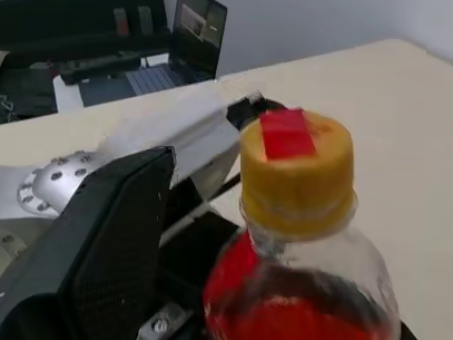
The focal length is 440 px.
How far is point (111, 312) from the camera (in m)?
0.069
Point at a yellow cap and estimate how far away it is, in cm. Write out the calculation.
Pixel: (297, 196)
Edge pixels: (242, 177), (353, 173)
Size in the image = √((353 − 242)² + (177 − 173)²) = 111 px
True size ≈ 2.4 cm
Distance from the camera = focal length × true size / size in the image = 440 × 2.4 / 111 = 9.5 cm
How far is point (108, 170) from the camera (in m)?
0.081
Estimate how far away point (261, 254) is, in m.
0.110
